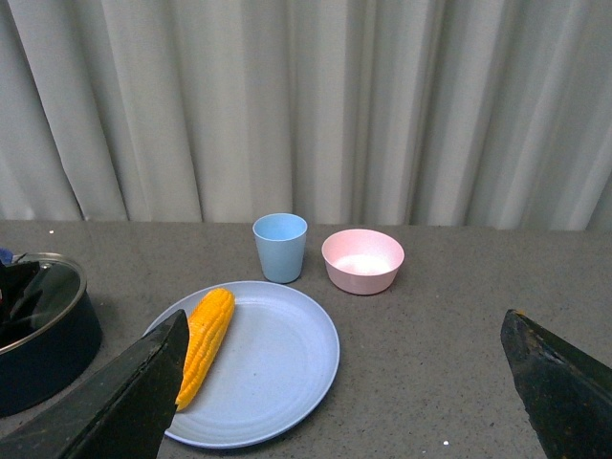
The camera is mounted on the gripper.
<question>Should someone behind the camera, looking the same way, grab the corn at (208, 319) with their right or left hand if they want to reach across their body?</question>
<answer>right</answer>
<question>For someone standing in front of the camera and facing it, is the pot at (52, 334) to their right or left?</question>
<answer>right</answer>
<question>If the corn at (208, 319) must leave the photo by the nearest side, which way does it travel, left or right?</question>
<answer>left</answer>
